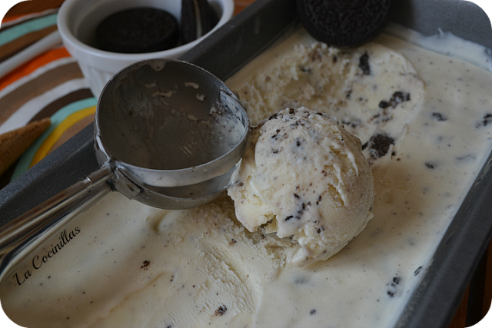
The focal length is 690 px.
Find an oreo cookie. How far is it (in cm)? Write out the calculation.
Position in the image: (137, 31)
Endpoints: (95, 34), (177, 28)
Span in pixels = √((177 − 95)² + (34 − 28)²) = 82 px
Real span ≈ 4.5 cm
Depth = focal length × real span ÷ span in pixels = 690 × 4.5 ÷ 82 = 37.9 cm
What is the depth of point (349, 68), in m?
0.351
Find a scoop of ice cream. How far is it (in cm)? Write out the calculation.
Position in the image: (304, 183)
Endpoints: (269, 117), (340, 250)
Span in pixels = √((340 − 269)² + (250 − 117)²) = 151 px
Real span ≈ 5.8 cm
Depth = focal length × real span ÷ span in pixels = 690 × 5.8 ÷ 151 = 26.5 cm
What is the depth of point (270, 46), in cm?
35.6
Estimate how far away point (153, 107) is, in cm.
29.2
